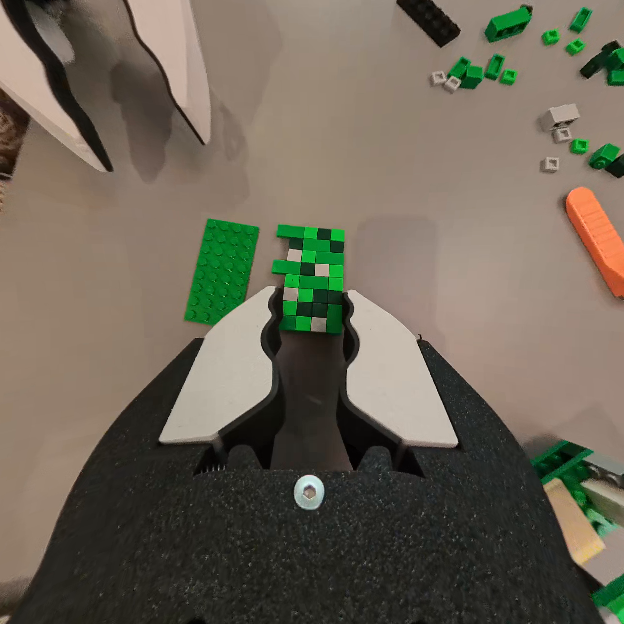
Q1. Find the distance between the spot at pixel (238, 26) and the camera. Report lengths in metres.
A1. About 0.183m from the camera.

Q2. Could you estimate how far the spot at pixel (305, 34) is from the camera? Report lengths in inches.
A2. Approximately 7.1in.

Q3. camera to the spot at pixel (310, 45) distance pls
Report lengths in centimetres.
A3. Depth: 18.0cm.

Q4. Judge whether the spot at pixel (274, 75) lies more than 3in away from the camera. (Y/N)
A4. Y

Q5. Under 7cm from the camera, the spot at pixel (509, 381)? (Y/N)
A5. N

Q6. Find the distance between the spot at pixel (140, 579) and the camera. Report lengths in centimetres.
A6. It's roughly 4.0cm from the lens.

